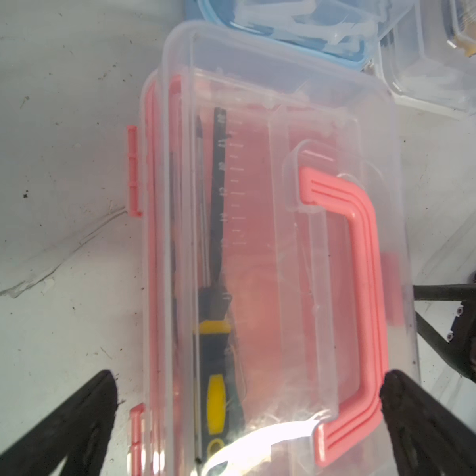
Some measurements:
Query: how much do i slide the jaws over and up or down so they're lined up on the handle at pixel (329, 192)
Use a full sentence.
Result: To face the handle at pixel (329, 192) head-on, the hand should translate 37 mm right and 46 mm up.
Query: 80 mm forward along the gripper axis — would that still leave it short of the handle at pixel (329, 192)? Return a boolean.
Result: false
